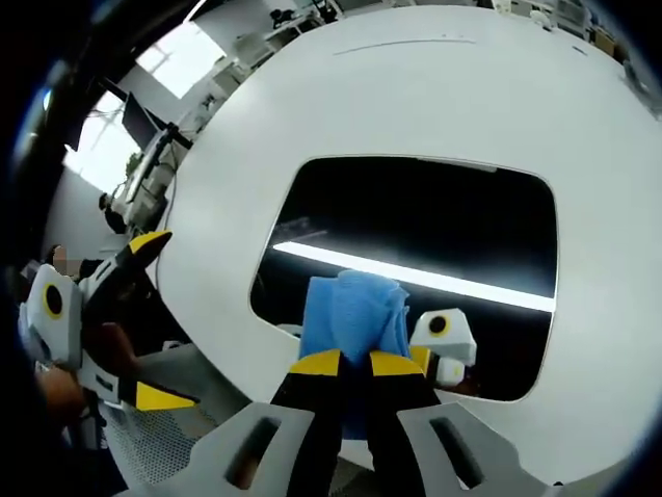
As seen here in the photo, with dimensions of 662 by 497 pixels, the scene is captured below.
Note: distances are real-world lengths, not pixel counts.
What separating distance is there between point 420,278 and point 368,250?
4.1 centimetres

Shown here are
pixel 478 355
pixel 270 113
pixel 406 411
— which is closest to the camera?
pixel 406 411

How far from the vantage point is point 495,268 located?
0.104 meters

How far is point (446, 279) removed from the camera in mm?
118

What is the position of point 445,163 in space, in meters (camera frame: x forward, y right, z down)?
(0.141, 0.086, -0.065)

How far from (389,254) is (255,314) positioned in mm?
123

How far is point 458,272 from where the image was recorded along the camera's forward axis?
11.5 centimetres

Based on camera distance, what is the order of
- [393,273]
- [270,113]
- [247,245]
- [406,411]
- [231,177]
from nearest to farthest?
[406,411], [393,273], [247,245], [231,177], [270,113]

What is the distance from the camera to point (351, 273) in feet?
0.384

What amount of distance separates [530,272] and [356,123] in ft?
0.701

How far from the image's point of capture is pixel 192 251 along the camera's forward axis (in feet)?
0.910

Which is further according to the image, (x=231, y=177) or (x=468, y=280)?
(x=231, y=177)

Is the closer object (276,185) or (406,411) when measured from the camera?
(406,411)

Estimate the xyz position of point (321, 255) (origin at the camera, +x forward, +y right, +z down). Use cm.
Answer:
(16.5, -0.7, 0.5)

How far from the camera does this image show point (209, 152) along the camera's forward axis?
0.401 m

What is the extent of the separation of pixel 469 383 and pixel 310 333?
102 mm

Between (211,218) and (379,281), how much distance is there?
26.4 centimetres

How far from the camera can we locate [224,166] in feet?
1.048

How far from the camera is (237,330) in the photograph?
0.188 metres

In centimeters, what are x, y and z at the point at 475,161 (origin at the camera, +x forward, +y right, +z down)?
(13.1, 10.9, -6.7)

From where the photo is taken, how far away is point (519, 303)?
0.295ft

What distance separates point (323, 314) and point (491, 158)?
0.174 meters
